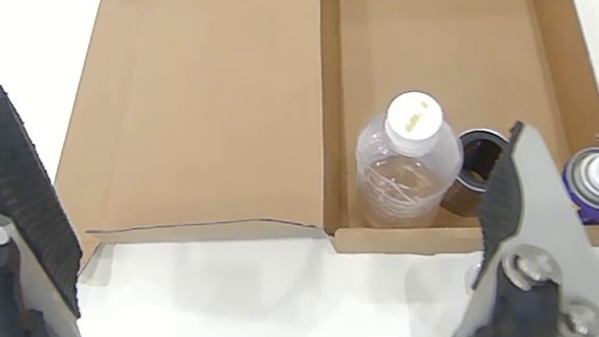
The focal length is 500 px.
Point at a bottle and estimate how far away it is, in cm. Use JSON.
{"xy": [410, 155], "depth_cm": 28.1}
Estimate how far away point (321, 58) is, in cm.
43.7
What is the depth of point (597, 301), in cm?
8.5
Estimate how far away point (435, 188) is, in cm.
31.1
